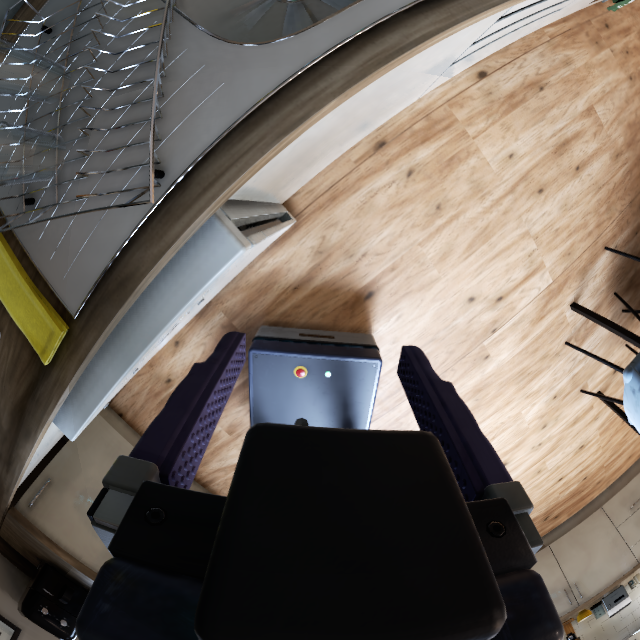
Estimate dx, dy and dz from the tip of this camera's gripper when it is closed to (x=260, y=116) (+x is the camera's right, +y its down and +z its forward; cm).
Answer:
(-6.5, -23.5, 12.8)

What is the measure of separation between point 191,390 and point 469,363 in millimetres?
1528

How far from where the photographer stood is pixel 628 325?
1353mm

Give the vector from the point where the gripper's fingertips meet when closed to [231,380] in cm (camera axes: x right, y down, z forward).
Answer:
(-4.0, 0.9, -3.2)

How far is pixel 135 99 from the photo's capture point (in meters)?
0.278

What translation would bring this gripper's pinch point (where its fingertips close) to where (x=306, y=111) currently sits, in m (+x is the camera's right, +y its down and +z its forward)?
(-0.016, -0.239, 0.127)

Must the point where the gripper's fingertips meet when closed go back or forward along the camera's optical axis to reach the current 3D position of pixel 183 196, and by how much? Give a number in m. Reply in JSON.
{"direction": "forward", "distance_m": 0.157}

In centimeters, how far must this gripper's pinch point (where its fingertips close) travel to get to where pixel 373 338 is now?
115.1

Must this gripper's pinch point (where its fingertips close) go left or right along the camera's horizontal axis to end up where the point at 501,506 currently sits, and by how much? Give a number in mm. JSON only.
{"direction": "right", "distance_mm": 38}

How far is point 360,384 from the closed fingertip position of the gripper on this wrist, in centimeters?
102.5

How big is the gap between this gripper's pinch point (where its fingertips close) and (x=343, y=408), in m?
1.079

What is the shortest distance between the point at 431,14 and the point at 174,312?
0.520 m

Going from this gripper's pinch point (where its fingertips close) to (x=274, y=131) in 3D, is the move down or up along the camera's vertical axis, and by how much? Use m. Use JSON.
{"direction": "up", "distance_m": 0.218}

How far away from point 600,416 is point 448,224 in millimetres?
1812

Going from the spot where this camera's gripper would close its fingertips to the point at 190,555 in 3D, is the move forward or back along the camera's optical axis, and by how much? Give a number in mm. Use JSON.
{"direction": "back", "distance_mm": 126}

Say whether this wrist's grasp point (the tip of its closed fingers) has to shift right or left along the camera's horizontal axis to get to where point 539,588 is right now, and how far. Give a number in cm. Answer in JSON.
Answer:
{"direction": "right", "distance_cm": 3.7}

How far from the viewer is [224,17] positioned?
35.1 centimetres

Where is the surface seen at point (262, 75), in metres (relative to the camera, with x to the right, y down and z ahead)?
(-0.062, -0.264, 0.277)

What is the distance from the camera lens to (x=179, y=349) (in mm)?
1405

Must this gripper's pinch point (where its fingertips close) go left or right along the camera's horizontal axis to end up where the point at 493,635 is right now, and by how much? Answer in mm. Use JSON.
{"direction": "right", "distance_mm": 16}
